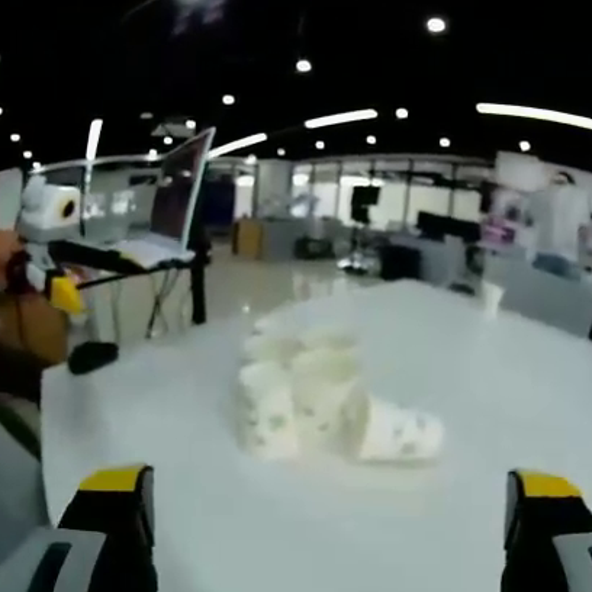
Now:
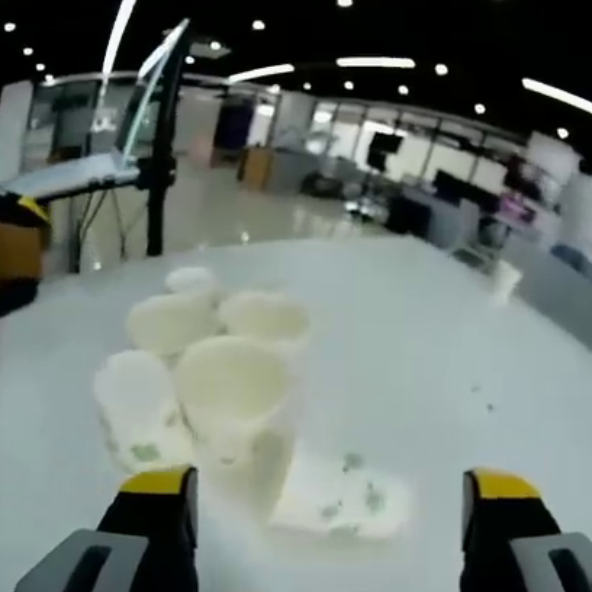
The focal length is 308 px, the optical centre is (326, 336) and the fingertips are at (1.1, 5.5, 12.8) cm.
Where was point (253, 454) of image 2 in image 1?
[341, 418]
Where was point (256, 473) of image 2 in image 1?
[343, 431]
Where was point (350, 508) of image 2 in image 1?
[408, 430]
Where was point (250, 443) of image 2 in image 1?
[339, 409]
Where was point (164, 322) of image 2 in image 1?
[267, 348]
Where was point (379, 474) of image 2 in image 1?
[421, 410]
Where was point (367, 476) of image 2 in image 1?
[415, 412]
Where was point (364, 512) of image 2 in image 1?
[417, 431]
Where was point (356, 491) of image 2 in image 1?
[410, 419]
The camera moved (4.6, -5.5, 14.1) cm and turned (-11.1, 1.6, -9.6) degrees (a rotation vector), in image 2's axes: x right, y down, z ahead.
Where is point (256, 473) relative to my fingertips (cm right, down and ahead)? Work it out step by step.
In image 1: (343, 431)
Lens distortion: significant, but it mostly cancels in the depth
Without the rotation = (343, 431) rotated by (11.1, -1.6, 9.6) degrees = (323, 370)
Parallax in y = 370 - 473 = -103 px
Pixels from centre = 370 - 336 = 34 px
Depth = (focal length · move down - pixels from centre · move ahead) / parallax = (308 · (-5.5) - 34 · 14.1) / (-103) = (-1694 - 479.4) / (-103) = -2173.4 / (-103) = 21.1 cm
Right of the camera ≈ -5.3 cm
Down from the camera ≈ 10.3 cm
Offset = (right, down, depth) - fingertips = (-5.3, 10.3, 21.1) - (1.1, 5.5, 12.8) = (-6.4, 4.8, 8.3) cm
Between the fingers? no
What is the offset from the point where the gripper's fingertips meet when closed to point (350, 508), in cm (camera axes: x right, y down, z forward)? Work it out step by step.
In image 1: (408, 430)
Lens distortion: too large to triangulate
Depth ≈ 15.7 cm
Right of the camera ≈ 1.3 cm
Down from the camera ≈ 9.9 cm
Offset = (right, down, depth) - fingertips = (1.3, 9.9, 15.7) - (1.1, 5.5, 12.8) = (0.2, 4.4, 2.9) cm
Between the fingers? no
